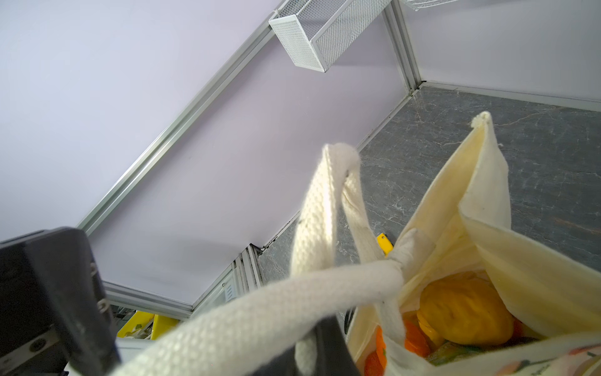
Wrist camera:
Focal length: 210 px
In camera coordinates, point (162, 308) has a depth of 662 millimeters.
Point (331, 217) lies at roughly 75 millimeters from the camera.
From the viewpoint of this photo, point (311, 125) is 618 millimeters away.
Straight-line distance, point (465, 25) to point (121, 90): 723 millimeters.
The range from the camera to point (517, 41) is 397 millimeters.
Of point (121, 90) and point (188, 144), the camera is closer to point (121, 90).
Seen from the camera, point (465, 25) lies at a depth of 448 millimeters.
